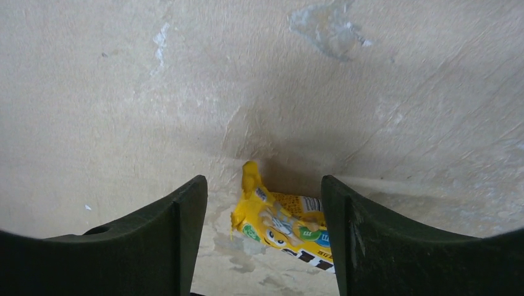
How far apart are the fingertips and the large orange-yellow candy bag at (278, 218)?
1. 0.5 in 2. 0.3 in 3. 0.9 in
3
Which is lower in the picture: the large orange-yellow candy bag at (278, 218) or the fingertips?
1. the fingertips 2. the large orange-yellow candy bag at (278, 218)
2
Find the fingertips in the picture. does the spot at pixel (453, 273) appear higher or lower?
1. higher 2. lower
2
